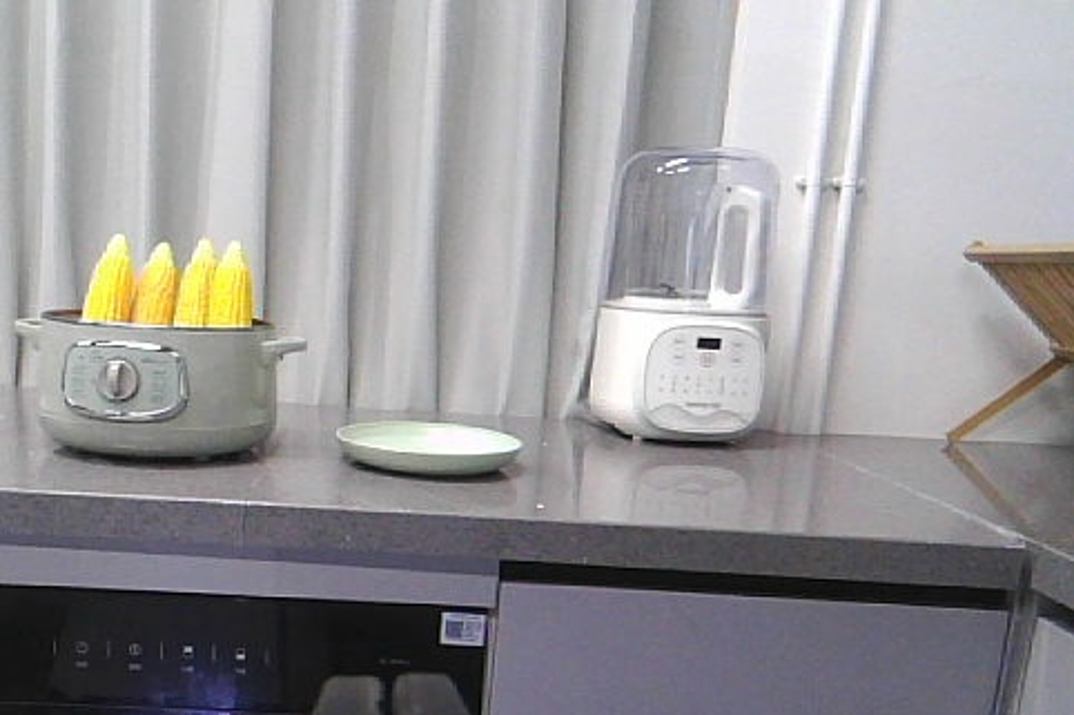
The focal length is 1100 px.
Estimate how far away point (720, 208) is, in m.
1.388
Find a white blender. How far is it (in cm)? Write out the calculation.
Pixel: (682, 326)
Opposite edges: (672, 437), (696, 151)
Span in the image = sqrt((696 - 672)**2 + (437 - 151)**2) = 287 px
Physical span ~ 35.6 cm
Distance = focal length * physical span / span in the image = 1100 * 35.6 / 287 = 136.4 cm
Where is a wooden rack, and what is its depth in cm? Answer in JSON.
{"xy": [1052, 281], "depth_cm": 137.5}
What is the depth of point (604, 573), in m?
0.981
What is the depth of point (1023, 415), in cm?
158.7
